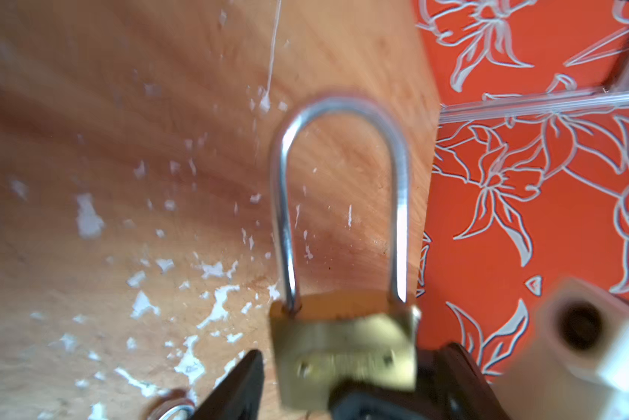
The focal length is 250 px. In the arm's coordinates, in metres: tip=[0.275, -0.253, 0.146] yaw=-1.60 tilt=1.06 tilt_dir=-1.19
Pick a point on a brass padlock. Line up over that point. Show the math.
Brass padlock: at (344, 351)
Spot straight below the gripper: (339, 360)
Offset right in the picture: about 0.001 m
Offset up in the picture: about 0.003 m
Picture right, in the arm's axes = (cos(yaw), sin(yaw)) = (cos(-1.60), sin(-1.60)) = (-0.029, -1.000)
Picture up, in the arm's axes = (-sin(yaw), cos(yaw)) = (1.000, -0.029)
Move = offset right * picture right + offset up * picture up = 0.001 * (-0.029, -1.000) + 0.003 * (1.000, -0.029) = (0.003, -0.001) m
New position = tip + move = (0.275, -0.253) + (0.003, -0.001) = (0.278, -0.254) m
Length of the move = sqrt(0.003^2 + (-0.001)^2) = 0.003 m
Lined up before moving (within 0.02 m)? 0.003 < 0.02, so yes
